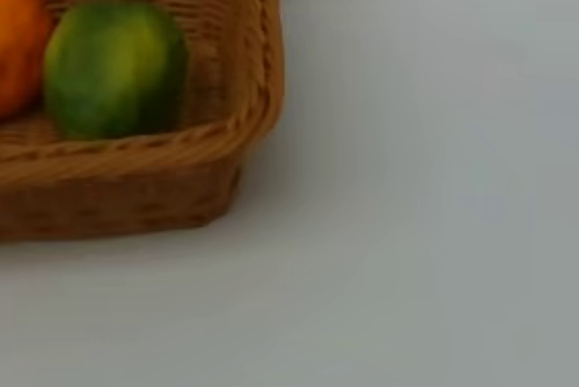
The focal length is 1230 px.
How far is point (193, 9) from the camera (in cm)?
63.7
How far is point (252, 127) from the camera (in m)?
0.50
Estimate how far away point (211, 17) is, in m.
0.63
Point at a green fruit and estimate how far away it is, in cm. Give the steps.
Pixel: (117, 52)
Opposite edges: (46, 69), (187, 69)
Size in the image = 187 - 46 = 141 px
True size: about 6.3 cm
Depth = focal length * true size / size in the image = 1230 * 6.3 / 141 = 55.0 cm
